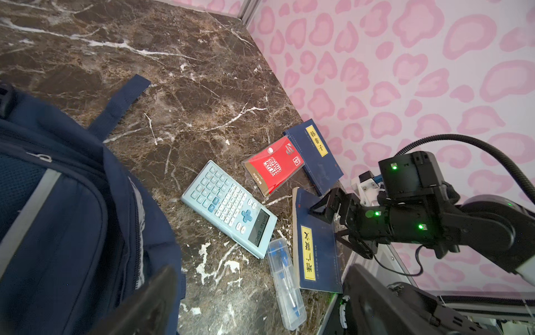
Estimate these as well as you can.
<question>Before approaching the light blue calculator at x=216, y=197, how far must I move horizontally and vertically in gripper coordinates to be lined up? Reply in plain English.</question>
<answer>Move 6.8 centimeters left and 8.7 centimeters down.</answer>
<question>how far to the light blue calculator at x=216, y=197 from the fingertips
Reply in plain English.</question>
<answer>About 21.8 centimeters straight-line.</answer>
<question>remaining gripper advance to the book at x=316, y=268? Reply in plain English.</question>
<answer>Looks like 18.7 centimeters.</answer>
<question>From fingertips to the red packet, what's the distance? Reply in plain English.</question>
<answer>About 33.7 centimeters.</answer>
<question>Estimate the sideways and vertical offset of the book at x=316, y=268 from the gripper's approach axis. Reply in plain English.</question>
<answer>You'd move 11.5 centimeters right and 24.8 centimeters down.</answer>
